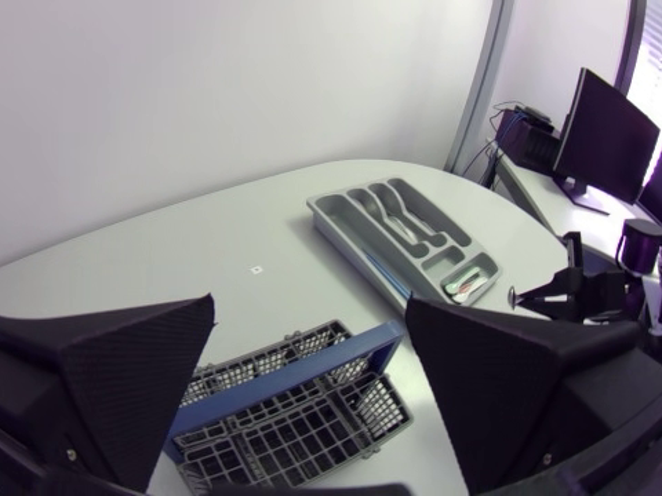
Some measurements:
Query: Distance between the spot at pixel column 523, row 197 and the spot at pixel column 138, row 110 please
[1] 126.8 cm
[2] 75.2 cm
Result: 1
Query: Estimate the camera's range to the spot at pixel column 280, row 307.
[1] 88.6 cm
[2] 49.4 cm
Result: 2
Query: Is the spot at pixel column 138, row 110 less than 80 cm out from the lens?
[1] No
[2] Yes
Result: 2
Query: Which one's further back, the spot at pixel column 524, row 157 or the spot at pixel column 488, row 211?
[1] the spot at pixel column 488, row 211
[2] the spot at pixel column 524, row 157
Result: 2
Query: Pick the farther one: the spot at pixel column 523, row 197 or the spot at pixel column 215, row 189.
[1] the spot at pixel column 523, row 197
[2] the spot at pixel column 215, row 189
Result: 1
